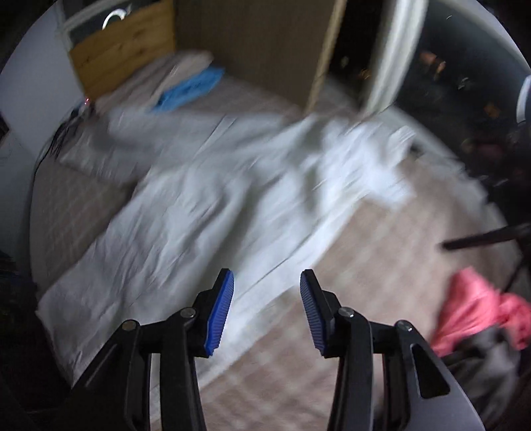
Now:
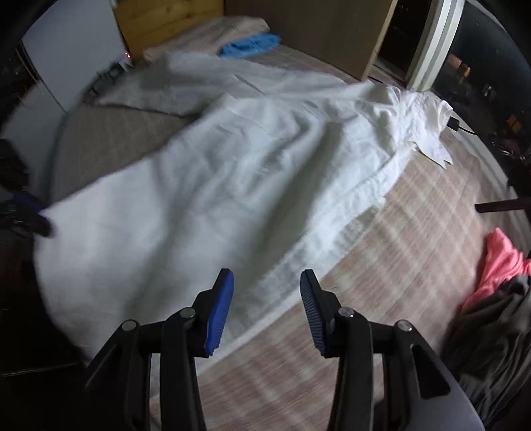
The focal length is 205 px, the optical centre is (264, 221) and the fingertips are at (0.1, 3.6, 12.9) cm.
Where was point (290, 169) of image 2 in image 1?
[206, 254]
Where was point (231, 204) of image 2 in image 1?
[158, 293]
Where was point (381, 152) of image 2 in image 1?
[304, 222]
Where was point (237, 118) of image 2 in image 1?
[159, 199]
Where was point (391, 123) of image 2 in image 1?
[323, 179]
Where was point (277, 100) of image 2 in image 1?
[200, 167]
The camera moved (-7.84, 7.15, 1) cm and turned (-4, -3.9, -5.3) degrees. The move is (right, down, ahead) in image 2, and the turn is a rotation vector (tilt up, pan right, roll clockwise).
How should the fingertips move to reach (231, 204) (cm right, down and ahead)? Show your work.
In image 1: (158, 293)
Lens distortion: too large to triangulate
Depth by eye ≈ 19.7 cm
Right of the camera = (x - centre x) * depth / focal length = (231 - 264) * 19.7 / 205 = -3.2 cm
Down from the camera = (y - centre y) * depth / focal length = (204 - 221) * 19.7 / 205 = -1.6 cm
Offset = (right, down, depth) - fingertips = (-3.2, -1.6, 19.7) - (0.1, 3.6, 12.9) = (-3.3, -5.2, 6.8) cm
Between the fingers? no
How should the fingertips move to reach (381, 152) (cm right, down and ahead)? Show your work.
In image 1: (304, 222)
Lens distortion: too large to triangulate
Depth by eye ≈ 21.2 cm
Right of the camera ≈ 14.3 cm
Down from the camera ≈ -8.5 cm
Offset = (right, down, depth) - fingertips = (14.3, -8.5, 21.2) - (0.1, 3.6, 12.9) = (14.2, -12.1, 8.3) cm
Between the fingers? no
